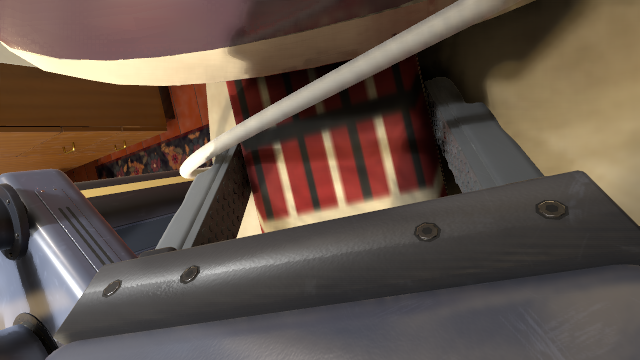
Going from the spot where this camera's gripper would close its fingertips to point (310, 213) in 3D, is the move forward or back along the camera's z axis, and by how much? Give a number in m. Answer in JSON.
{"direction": "back", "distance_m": 0.022}

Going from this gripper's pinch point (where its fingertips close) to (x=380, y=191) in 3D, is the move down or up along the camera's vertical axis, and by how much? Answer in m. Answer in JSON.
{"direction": "down", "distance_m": 0.030}

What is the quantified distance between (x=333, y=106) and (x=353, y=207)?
4.0cm

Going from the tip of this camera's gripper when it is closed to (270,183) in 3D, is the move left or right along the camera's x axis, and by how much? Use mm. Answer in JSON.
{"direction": "left", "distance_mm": 27}

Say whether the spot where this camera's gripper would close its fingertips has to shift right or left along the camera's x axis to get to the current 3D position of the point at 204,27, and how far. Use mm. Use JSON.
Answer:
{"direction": "left", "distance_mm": 38}

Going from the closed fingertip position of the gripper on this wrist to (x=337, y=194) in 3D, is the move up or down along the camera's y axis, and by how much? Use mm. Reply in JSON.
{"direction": "down", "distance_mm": 31}

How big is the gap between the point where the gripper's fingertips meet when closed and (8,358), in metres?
0.436

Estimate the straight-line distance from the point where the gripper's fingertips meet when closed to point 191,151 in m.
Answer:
1.452

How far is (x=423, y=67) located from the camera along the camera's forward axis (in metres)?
0.151

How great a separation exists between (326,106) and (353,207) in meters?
0.041

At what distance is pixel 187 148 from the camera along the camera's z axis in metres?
1.489

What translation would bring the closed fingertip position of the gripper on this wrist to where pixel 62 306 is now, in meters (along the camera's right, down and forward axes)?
(-0.277, 0.158, 0.191)

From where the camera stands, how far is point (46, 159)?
58.75 inches

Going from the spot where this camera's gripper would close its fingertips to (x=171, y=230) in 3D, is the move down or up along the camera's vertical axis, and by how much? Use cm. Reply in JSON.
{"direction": "down", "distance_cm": 4.2}

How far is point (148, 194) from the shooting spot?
0.640m

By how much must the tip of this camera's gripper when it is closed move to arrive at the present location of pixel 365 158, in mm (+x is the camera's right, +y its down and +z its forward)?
(11, 17, -28)

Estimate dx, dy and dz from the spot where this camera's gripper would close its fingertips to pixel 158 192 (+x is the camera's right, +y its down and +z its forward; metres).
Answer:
(-0.330, 0.050, 0.505)

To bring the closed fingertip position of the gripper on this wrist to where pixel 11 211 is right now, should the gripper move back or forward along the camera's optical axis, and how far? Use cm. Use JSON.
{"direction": "forward", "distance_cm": 20.6}

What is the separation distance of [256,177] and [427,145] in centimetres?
7.0

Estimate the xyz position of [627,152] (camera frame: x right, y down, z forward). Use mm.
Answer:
(113, -10, 120)
